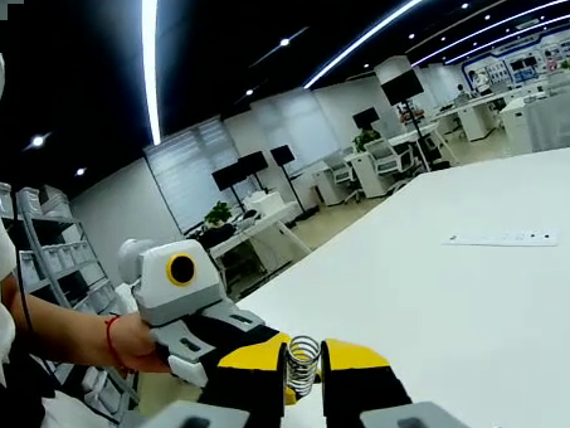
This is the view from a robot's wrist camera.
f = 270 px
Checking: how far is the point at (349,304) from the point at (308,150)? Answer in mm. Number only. 5176
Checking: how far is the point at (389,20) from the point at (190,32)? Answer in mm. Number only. 2875
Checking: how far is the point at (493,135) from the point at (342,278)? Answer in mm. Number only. 5367
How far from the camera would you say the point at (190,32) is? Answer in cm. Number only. 234.0
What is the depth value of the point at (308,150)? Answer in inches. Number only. 214.7
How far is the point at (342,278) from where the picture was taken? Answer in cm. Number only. 64.3
